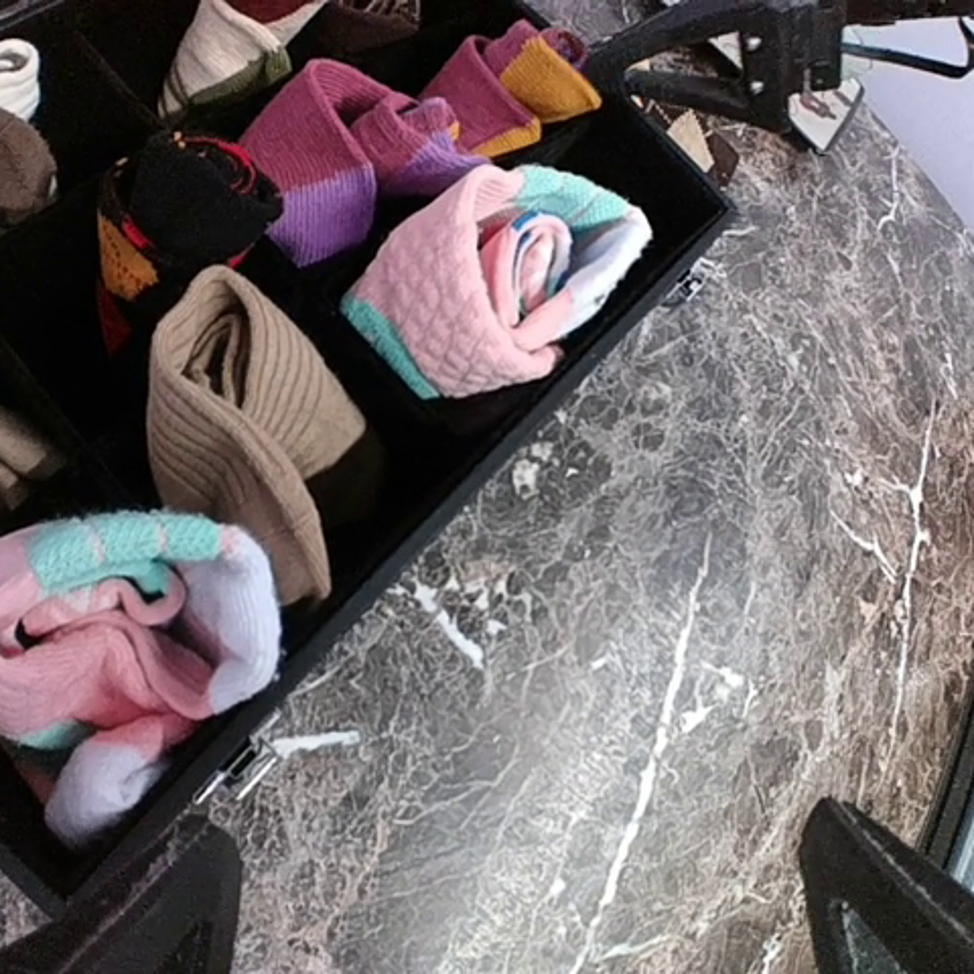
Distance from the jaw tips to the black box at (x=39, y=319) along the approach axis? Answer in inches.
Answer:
5.6 inches.
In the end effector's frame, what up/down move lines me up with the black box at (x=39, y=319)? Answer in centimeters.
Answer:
Up: 6.0 centimeters.
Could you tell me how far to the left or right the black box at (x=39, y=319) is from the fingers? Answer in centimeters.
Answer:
Left: 16.4 centimeters.
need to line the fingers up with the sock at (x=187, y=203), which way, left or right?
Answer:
Left.
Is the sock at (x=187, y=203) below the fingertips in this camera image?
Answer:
No.
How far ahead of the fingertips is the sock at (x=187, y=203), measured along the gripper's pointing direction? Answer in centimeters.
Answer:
11.0 centimeters.
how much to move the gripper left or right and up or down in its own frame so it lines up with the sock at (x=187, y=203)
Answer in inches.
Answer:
Left: 3.4 inches / up: 3.6 inches.
